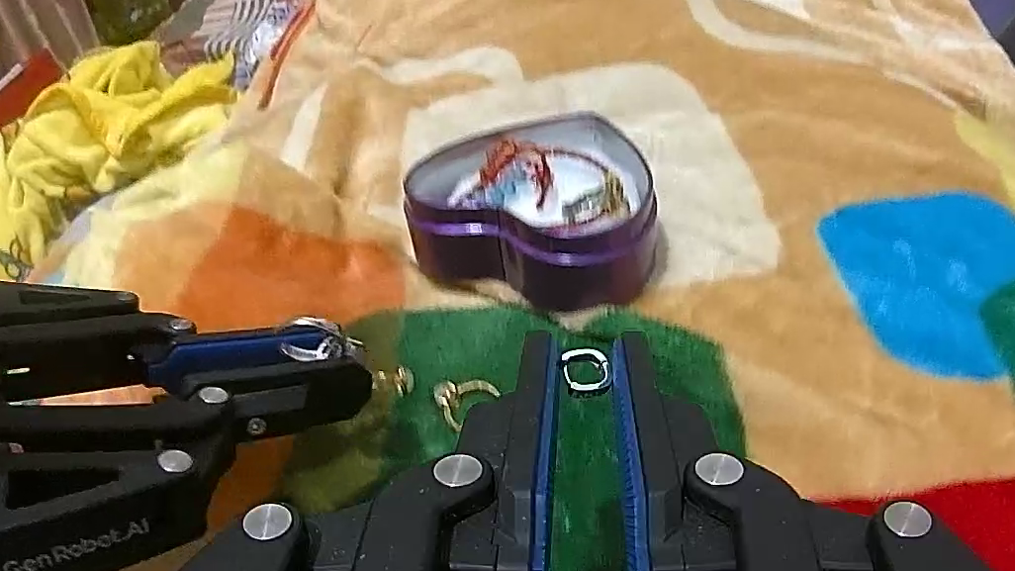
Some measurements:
width (the purple heart-shaped box) ... 9.2 cm
the purple heart-shaped box at column 601, row 263 to the yellow cloth at column 118, row 116 dist ... 62.5 cm
the purple heart-shaped box depth (from camera) ... 20.4 cm
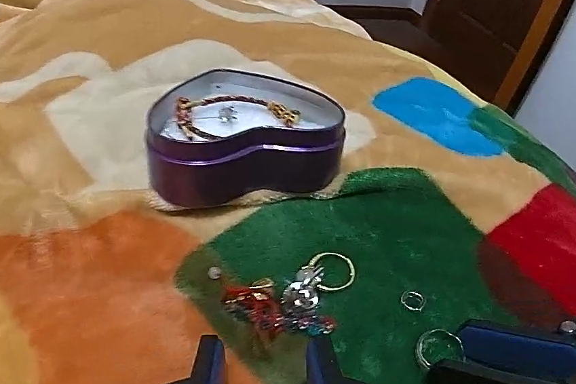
the purple heart-shaped box at column 253, row 150 to the patchwork blanket at column 4, row 285 dist ... 11.8 cm
the patchwork blanket depth (from camera) ... 12.5 cm
